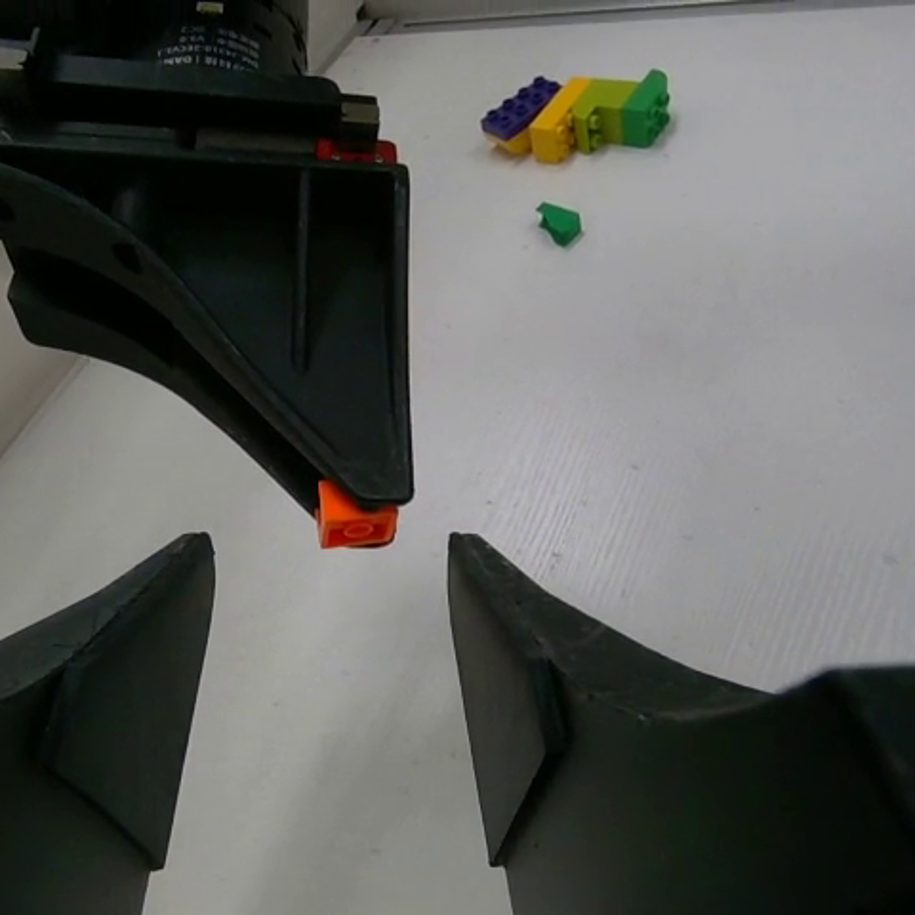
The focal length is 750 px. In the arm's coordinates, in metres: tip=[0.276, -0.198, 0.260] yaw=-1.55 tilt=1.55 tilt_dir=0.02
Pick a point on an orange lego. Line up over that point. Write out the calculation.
Orange lego: pixel (345, 525)
Where the gripper would land: (533, 820)
Offset right in the image ≈ 0.003 m
Offset up in the image ≈ 0.007 m
Image right, in the arm's axes = (cos(yaw), sin(yaw)) = (cos(-1.55), sin(-1.55)) = (0.021, -1.000)
Image up, in the arm's axes = (-sin(yaw), cos(yaw)) = (1.000, 0.021)
Move = offset right × image right + offset up × image up = 0.003 × (0.021, -1.000) + 0.007 × (1.000, 0.021) = (0.007, -0.003) m
Goal = tip + move = (0.276, -0.198) + (0.007, -0.003) = (0.283, -0.201) m
Length of the move = √(0.007² + (-0.003)²) = 0.008 m
Lined up before the move (within 0.02 m)? 0.008 < 0.02, so yes
